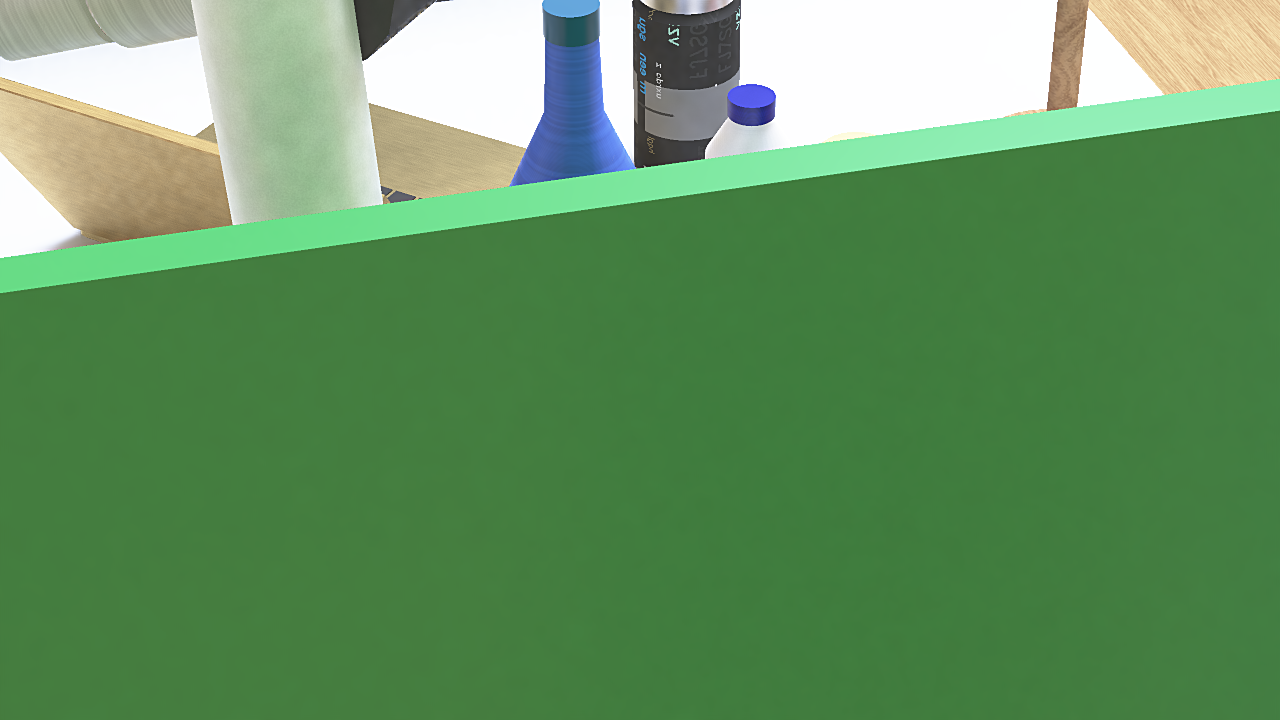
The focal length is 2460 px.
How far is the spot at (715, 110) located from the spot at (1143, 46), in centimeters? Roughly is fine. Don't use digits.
Two hundred twenty-four centimetres.

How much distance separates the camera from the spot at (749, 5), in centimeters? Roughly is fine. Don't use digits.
One hundred ninety-one centimetres.

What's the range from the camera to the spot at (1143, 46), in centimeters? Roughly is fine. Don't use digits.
Three hundred seventy-five centimetres.

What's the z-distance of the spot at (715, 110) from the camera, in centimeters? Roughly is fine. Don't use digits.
One hundred sixty-five centimetres.

